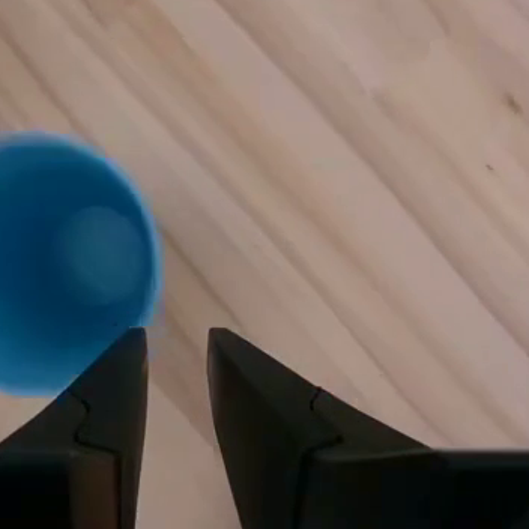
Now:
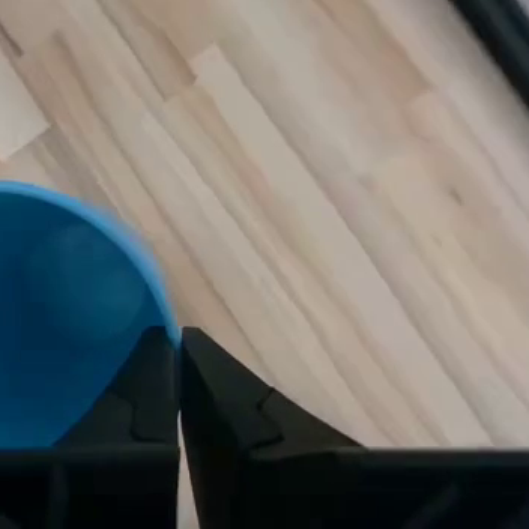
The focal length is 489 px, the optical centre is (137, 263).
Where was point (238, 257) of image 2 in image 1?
[222, 222]
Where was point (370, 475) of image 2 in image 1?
on the gripper
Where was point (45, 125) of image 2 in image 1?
out of view
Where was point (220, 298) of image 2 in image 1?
[204, 278]
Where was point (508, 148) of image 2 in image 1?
out of view
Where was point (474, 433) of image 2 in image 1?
out of view
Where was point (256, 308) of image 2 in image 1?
[253, 287]
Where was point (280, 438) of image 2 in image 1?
on the gripper
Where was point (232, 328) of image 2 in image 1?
[224, 316]
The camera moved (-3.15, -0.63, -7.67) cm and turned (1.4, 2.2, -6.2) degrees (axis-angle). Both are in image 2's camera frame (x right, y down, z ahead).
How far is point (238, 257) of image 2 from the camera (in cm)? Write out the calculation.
In image 1: (222, 222)
Lens distortion: small
Without the rotation = (222, 222) rotated by (-1.4, -2.2, 6.2) degrees = (206, 243)
Disparity in x = 206 − 238 = -32 px
Pixels from centre = 206 − 137 = 69 px
Depth = (focal length × move right − pixels from centre × move ahead) / disparity = (489 × (-3.15) − 69 × (-7.67)) / (-32) = (-1540.35 − (-529.23)) / (-32) = -1011.12 / (-32) = 31.6 cm
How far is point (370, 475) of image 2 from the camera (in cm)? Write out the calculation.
In image 1: it moves with the camera, so can't triangulate
Depth ≈ 3.6 cm
